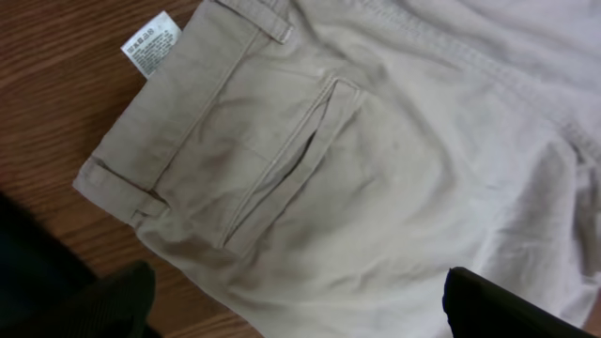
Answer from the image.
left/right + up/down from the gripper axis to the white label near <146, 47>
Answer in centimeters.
Left by 9.9 cm; up by 5.7 cm
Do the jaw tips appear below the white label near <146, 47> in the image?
Yes
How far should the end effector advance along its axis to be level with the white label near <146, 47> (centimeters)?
13.8 cm
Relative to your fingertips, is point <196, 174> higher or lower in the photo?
Higher
